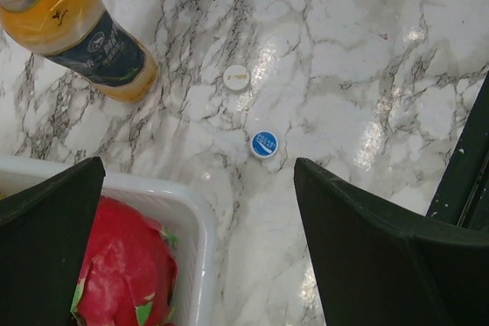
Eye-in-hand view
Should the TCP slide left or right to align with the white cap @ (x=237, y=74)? right
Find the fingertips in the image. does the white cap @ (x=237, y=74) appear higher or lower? higher
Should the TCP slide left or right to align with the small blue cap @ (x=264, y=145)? right
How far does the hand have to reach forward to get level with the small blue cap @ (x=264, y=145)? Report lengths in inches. ~5.0 inches
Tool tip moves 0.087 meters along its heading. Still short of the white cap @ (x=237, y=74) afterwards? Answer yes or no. yes
